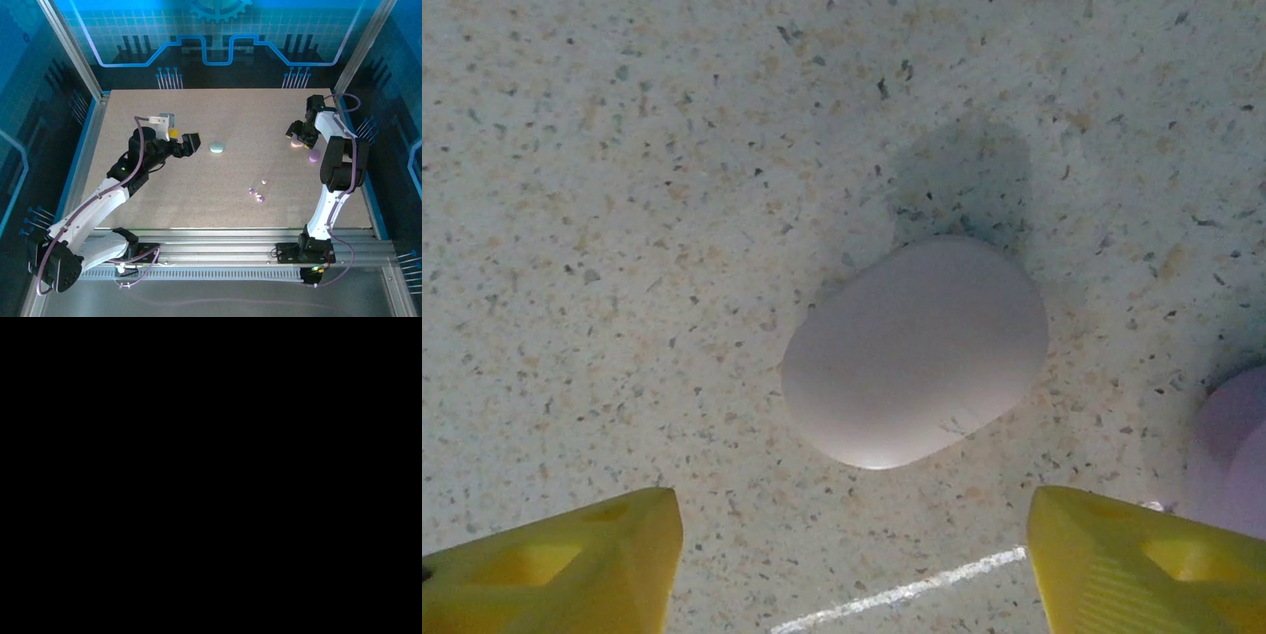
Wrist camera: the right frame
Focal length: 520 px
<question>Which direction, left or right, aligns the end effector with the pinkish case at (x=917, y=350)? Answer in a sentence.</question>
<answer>To center on the pinkish case at (x=917, y=350), the arm must translate right.</answer>
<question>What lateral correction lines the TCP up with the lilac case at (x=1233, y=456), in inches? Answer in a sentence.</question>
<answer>Relative to the jaws, the side-to-side position of the lilac case at (x=1233, y=456) is 3.0 inches right.</answer>
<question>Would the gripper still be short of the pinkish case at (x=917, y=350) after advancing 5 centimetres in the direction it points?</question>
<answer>No</answer>
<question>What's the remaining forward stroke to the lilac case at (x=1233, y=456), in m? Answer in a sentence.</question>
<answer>For the fingertips to be even with the lilac case at (x=1233, y=456), the arm must advance 0.012 metres.</answer>
